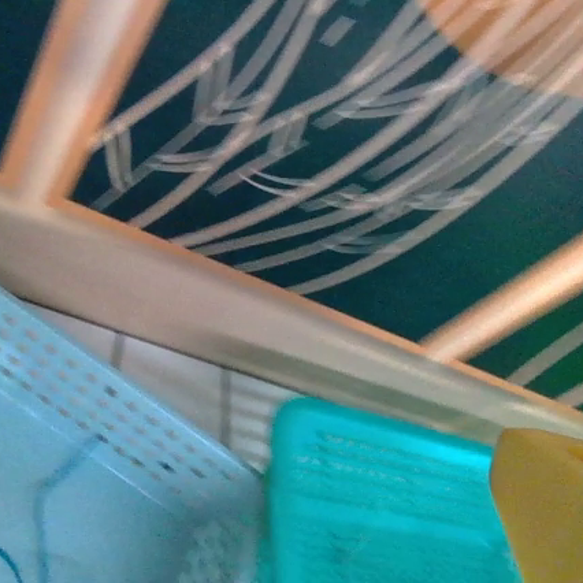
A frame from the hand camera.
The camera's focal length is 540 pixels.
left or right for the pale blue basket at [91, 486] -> left
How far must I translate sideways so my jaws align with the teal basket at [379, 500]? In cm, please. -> 13.0 centimetres right
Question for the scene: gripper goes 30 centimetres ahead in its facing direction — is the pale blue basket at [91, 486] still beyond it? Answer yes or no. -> no
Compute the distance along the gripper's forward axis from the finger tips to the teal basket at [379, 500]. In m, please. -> 0.234 metres
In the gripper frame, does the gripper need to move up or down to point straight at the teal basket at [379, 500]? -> down
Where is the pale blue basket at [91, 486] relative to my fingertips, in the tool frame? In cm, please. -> 8.3 centimetres left, 21.5 centimetres down, 17.7 centimetres forward
